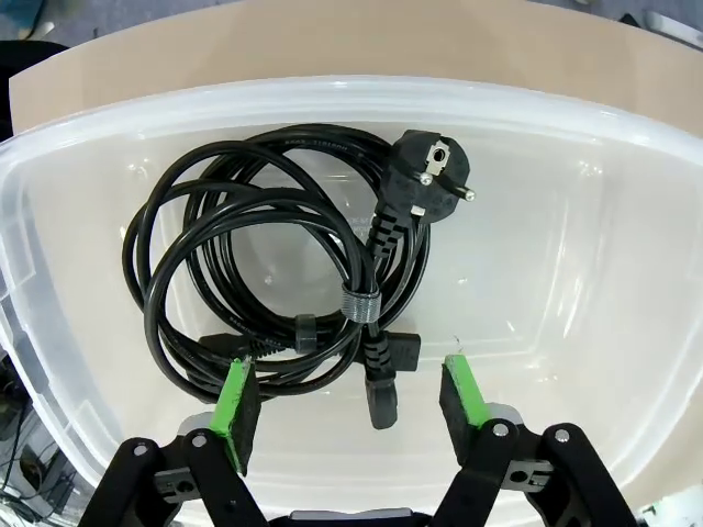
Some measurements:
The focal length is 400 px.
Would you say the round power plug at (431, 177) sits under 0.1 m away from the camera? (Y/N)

N

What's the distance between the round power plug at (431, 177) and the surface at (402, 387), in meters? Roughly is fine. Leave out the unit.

0.16

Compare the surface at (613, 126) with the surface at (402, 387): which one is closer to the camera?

surface at (613, 126)

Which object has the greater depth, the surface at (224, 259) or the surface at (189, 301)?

surface at (189, 301)

